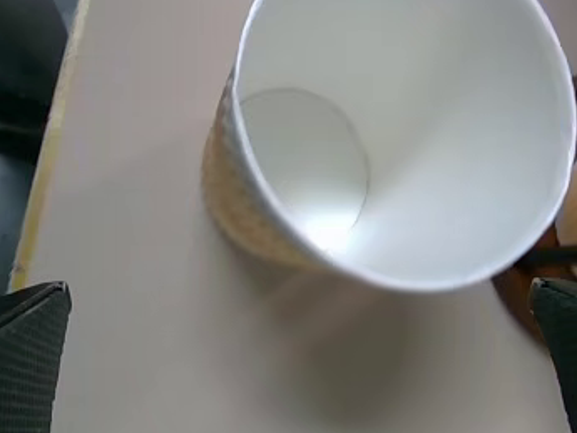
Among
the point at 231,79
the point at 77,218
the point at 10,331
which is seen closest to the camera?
the point at 10,331

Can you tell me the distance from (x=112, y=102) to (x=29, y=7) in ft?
1.01

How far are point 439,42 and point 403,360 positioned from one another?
10.5 centimetres

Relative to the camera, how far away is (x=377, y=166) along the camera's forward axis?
215mm

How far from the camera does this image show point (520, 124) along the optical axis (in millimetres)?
156

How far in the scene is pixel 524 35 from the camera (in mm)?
152

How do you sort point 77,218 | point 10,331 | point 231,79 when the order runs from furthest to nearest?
point 77,218 → point 231,79 → point 10,331

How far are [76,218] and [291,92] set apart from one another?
7.9 centimetres

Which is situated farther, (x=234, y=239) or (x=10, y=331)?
(x=234, y=239)

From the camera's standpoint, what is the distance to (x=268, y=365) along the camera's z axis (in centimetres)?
20.4

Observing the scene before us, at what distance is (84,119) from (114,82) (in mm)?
15

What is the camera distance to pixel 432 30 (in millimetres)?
169

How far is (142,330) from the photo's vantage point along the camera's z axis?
0.628 feet

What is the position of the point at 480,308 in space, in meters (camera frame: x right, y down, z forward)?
(0.066, 0.032, 0.234)

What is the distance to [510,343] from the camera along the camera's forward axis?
0.773ft

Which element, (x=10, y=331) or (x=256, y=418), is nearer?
(x=10, y=331)

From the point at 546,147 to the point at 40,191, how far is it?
0.13 m

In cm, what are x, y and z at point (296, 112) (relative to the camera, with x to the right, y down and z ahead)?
(0.2, -3.3, 21.5)

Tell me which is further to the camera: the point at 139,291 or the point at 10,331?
the point at 139,291

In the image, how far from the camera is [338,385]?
21.2 centimetres

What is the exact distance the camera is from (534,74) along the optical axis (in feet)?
0.50

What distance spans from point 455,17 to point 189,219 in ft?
0.30

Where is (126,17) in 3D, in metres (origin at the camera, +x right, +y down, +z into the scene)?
(-0.050, -0.061, 0.200)
